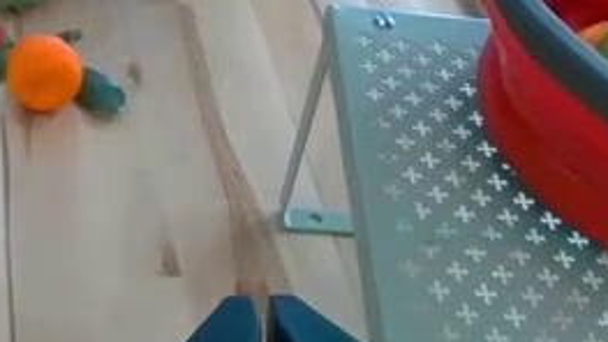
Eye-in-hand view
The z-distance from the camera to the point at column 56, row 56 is 42 cm.
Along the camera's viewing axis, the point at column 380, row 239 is 25 cm out.
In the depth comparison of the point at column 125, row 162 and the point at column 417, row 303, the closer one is the point at column 417, row 303.
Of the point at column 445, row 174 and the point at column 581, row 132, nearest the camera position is the point at column 581, row 132.
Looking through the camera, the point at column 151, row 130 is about 44 cm away.
